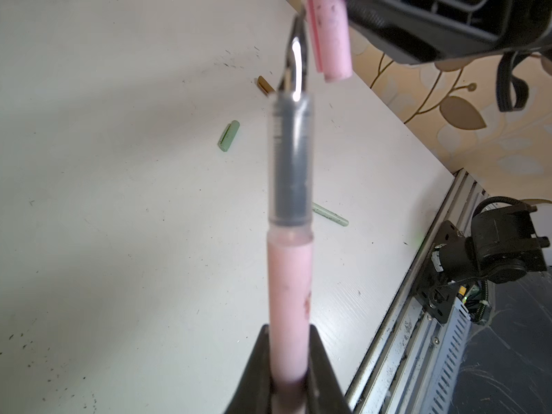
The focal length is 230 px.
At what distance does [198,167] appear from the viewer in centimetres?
34.1

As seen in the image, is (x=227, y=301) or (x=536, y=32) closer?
(x=536, y=32)

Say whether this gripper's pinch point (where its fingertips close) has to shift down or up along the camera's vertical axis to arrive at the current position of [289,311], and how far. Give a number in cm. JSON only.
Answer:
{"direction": "up", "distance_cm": 2.6}

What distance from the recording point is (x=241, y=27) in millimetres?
514

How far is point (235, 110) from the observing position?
40.9cm

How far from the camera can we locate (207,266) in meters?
0.290

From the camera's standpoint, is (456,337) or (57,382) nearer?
(57,382)

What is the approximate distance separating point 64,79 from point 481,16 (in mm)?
456

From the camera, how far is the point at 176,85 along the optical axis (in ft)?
1.282

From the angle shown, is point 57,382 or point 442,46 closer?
point 442,46

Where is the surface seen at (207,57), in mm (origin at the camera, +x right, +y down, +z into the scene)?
(-127, -263, 442)

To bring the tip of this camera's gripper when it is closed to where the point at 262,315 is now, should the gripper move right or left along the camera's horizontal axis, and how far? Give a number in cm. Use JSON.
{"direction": "left", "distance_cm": 2.1}

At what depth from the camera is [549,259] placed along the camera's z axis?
0.260 meters

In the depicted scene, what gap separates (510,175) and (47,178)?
0.860 meters

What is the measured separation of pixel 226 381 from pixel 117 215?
0.704 feet

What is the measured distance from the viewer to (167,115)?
0.362 meters

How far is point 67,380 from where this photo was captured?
0.710 feet

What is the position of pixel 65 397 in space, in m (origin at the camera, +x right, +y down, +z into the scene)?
(-0.182, 0.155, 0.212)

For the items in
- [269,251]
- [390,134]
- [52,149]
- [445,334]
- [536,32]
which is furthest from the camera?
[390,134]

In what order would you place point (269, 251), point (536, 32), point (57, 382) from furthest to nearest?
point (57, 382), point (536, 32), point (269, 251)

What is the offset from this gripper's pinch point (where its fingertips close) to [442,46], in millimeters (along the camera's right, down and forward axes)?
(71, -119, 6)

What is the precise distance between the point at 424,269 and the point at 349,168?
213 millimetres

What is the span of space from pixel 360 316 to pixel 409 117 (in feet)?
1.759

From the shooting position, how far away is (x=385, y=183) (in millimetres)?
456

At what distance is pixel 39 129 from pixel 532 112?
0.839 m

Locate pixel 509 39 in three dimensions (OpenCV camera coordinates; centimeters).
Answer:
(9.4, -6.3, 8.7)

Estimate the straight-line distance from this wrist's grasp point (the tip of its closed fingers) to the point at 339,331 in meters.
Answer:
0.251
